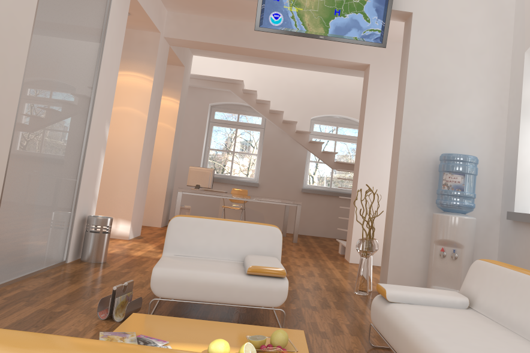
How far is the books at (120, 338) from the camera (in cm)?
253.3
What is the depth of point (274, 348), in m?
2.60
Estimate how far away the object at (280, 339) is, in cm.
270.9
